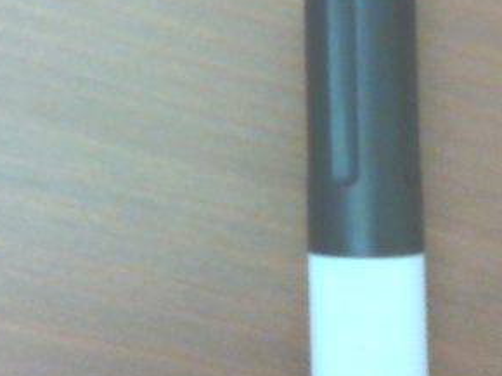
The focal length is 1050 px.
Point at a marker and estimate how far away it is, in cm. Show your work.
Location: (367, 302)
Edges: (308, 259), (422, 257)
Size in the image = sqrt((422 - 308)^2 + (259 - 257)^2) = 114 px
Physical size ≈ 1.5 cm
Depth = focal length * physical size / size in the image = 1050 * 1.5 / 114 = 13.8 cm
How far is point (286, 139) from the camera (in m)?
0.152
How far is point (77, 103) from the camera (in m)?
0.151
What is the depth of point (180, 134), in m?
0.152
